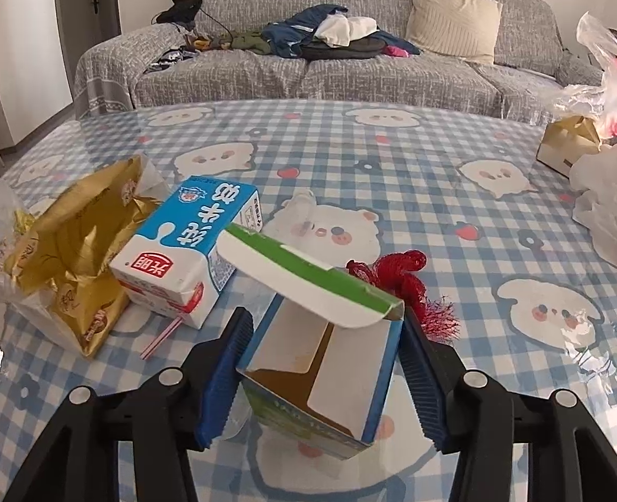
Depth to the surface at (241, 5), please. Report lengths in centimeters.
121.0 cm
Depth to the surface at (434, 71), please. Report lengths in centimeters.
90.1 cm
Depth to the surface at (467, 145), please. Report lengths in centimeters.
39.4 cm
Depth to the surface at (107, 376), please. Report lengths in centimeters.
17.4 cm
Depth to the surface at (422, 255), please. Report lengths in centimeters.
22.2 cm
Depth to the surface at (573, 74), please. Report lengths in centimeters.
104.1 cm
